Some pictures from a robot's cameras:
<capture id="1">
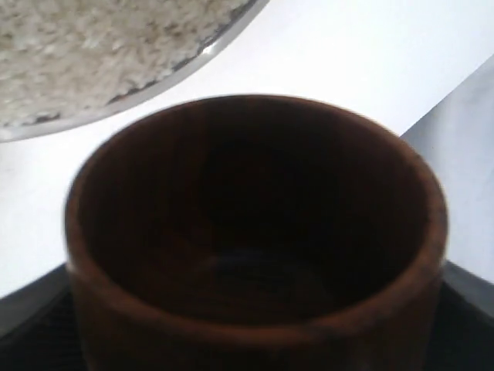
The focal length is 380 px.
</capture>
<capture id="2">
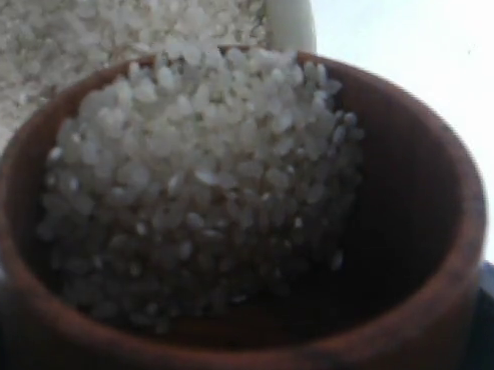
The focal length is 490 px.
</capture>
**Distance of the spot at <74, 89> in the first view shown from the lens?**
About 13.2 centimeters.

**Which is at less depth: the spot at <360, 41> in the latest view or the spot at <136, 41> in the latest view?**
The spot at <136, 41> in the latest view.

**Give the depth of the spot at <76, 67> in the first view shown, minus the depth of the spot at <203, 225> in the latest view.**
3.5 centimeters.

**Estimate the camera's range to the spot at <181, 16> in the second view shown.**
About 13.3 centimeters.

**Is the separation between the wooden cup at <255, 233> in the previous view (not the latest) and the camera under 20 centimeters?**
Yes.

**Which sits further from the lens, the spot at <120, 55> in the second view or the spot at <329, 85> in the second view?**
The spot at <120, 55> in the second view.

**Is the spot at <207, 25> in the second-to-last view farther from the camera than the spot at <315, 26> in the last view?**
No.

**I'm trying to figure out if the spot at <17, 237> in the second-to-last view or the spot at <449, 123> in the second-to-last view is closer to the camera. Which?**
The spot at <17, 237> in the second-to-last view.

